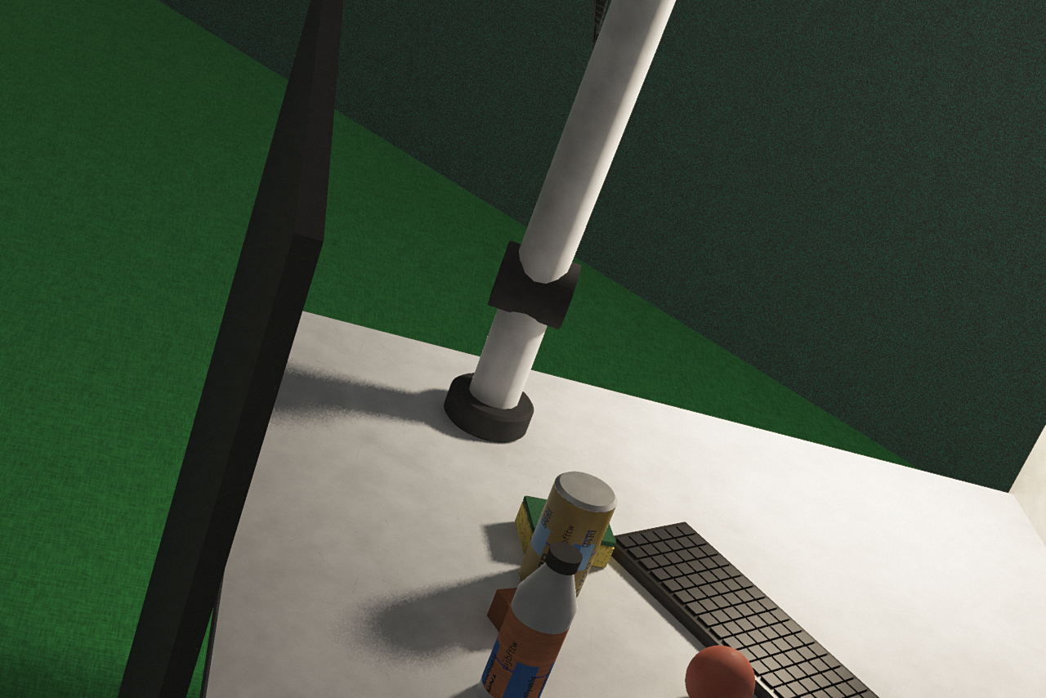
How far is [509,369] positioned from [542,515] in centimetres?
28.0

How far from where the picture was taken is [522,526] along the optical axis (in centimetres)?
169.9

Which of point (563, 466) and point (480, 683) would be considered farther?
point (563, 466)

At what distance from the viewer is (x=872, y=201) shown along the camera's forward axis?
3888 millimetres

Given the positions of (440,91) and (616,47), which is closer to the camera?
(616,47)

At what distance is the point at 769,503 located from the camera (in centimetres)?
195.4

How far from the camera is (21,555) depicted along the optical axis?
2.564 meters

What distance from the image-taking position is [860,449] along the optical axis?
3.938 meters

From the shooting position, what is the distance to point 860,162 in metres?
3.886

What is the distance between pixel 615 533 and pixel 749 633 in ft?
0.653

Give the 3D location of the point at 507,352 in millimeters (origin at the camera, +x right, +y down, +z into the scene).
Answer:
(-18, 4, 1833)

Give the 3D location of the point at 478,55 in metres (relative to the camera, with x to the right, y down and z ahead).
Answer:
(-0.124, -0.814, 4.477)

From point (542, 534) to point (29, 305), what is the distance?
76.93 inches

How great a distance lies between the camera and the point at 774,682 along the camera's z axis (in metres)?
1.595

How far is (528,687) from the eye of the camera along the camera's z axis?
142.4cm

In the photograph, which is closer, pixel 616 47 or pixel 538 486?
pixel 616 47

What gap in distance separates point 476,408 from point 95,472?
1.208 m
